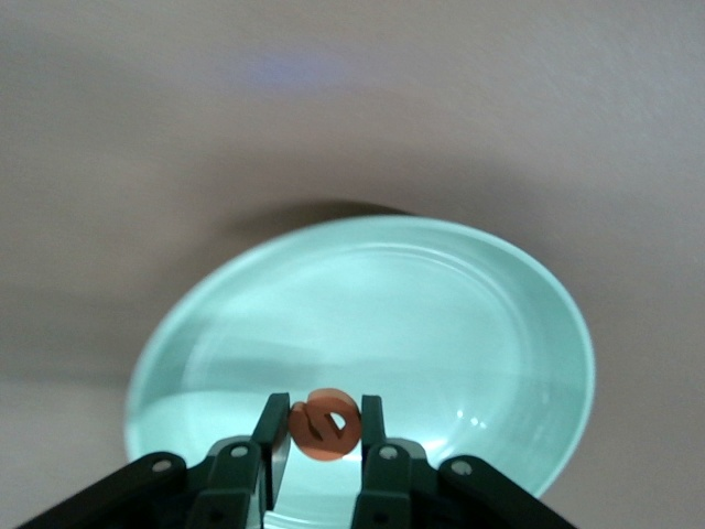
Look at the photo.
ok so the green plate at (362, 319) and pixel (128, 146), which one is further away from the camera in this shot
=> green plate at (362, 319)
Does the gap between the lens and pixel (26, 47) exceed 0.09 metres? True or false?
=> True
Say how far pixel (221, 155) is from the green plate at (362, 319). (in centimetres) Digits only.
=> 8.5
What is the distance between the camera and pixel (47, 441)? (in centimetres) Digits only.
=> 19.1
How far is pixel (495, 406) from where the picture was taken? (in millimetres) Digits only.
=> 210
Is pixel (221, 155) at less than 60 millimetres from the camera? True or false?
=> False
